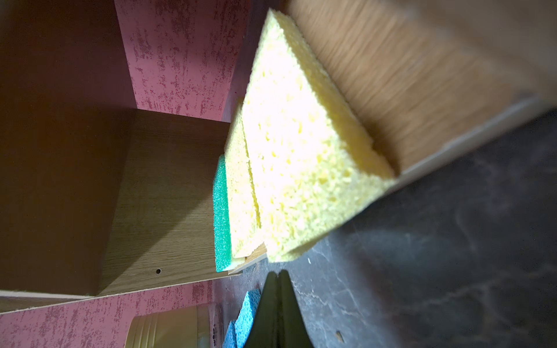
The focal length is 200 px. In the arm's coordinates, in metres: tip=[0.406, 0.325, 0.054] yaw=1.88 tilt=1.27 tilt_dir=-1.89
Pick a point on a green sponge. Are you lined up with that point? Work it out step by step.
Green sponge: pixel (227, 262)
Going straight down, the gripper lands at: (337, 270)
Error right in the picture: about -0.110 m
Error up in the picture: about -0.022 m (measured parallel to the ground, though from here the point appears above the landing spot)
Picture right, in the arm's axes = (cos(yaw), sin(yaw)) = (cos(1.88), sin(1.88)) = (-0.304, 0.953)
Picture up, in the arm's axes = (-sin(yaw), cos(yaw)) = (-0.953, -0.304)
Move = error right * picture right + error up * picture up = -0.110 * (-0.304, 0.953) + (-0.022) * (-0.953, -0.304) = (0.054, -0.098) m
Target = tip + move = (0.406, 0.325) + (0.054, -0.098) = (0.460, 0.227) m
Length of the move = sqrt(0.054^2 + (-0.098)^2) = 0.112 m
Lined up (within 0.02 m)? 0.112 >= 0.02, so no
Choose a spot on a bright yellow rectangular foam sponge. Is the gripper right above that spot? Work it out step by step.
Bright yellow rectangular foam sponge: pixel (320, 173)
Going straight down, the gripper lands at: (337, 270)
Error right in the picture: about 0.035 m (measured parallel to the ground, though from here the point appears left of the landing spot)
Error up in the picture: about 0.045 m
Picture right, in the arm's axes = (cos(yaw), sin(yaw)) = (cos(1.88), sin(1.88)) = (-0.304, 0.953)
Picture up, in the arm's axes = (-sin(yaw), cos(yaw)) = (-0.953, -0.304)
Move = error right * picture right + error up * picture up = 0.035 * (-0.304, 0.953) + 0.045 * (-0.953, -0.304) = (-0.054, 0.020) m
Target = tip + move = (0.406, 0.325) + (-0.054, 0.020) = (0.352, 0.345) m
Length of the move = sqrt((-0.054)^2 + 0.020^2) = 0.058 m
Lined up (within 0.02 m)? 0.058 >= 0.02, so no
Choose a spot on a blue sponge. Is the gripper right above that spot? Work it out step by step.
Blue sponge: pixel (246, 317)
Going straight down, the gripper lands at: (337, 270)
Error right in the picture: about -0.125 m
Error up in the picture: about -0.080 m
Picture right, in the arm's axes = (cos(yaw), sin(yaw)) = (cos(1.88), sin(1.88)) = (-0.304, 0.953)
Picture up, in the arm's axes = (-sin(yaw), cos(yaw)) = (-0.953, -0.304)
Move = error right * picture right + error up * picture up = -0.125 * (-0.304, 0.953) + (-0.080) * (-0.953, -0.304) = (0.114, -0.095) m
Target = tip + move = (0.406, 0.325) + (0.114, -0.095) = (0.520, 0.230) m
Length of the move = sqrt(0.114^2 + (-0.095)^2) = 0.148 m
Lined up (within 0.02 m)? 0.148 >= 0.02, so no
